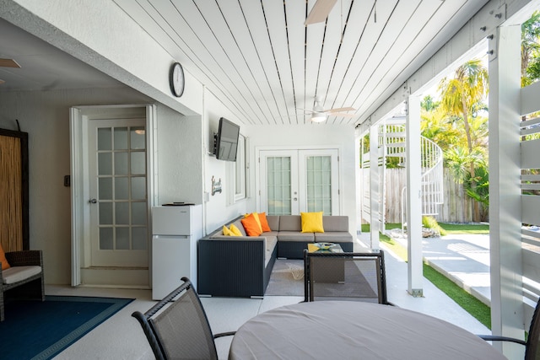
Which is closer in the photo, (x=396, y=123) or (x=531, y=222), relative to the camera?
(x=531, y=222)

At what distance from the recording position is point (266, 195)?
6863 mm

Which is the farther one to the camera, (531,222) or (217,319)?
(217,319)

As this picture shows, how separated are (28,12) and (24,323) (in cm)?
296

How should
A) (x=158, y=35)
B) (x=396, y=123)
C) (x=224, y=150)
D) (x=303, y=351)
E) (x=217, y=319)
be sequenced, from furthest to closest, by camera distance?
1. (x=396, y=123)
2. (x=224, y=150)
3. (x=217, y=319)
4. (x=158, y=35)
5. (x=303, y=351)

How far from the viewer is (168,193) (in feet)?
12.2

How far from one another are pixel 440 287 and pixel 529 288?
2.12 metres

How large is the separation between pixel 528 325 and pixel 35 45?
441 centimetres

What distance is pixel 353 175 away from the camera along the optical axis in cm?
662

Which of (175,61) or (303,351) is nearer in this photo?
(303,351)

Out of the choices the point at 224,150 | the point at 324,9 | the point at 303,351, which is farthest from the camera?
the point at 224,150

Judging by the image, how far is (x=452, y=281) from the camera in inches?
152

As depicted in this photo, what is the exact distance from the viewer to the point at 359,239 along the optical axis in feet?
22.0

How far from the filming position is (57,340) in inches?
98.7

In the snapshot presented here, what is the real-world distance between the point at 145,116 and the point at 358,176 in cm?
555

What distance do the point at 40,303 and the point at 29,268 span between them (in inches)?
18.0

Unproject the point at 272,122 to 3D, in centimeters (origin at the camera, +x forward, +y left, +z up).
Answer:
(653, -7, 134)

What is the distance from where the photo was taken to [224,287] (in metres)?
3.46

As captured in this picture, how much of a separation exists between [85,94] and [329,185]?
5.04m

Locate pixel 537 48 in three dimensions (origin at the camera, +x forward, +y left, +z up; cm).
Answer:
(541, -516, 254)

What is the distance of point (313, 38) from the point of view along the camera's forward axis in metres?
2.50

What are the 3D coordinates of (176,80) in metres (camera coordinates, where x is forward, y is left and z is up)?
(2.95, 0.98, 1.05)

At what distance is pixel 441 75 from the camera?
2750mm
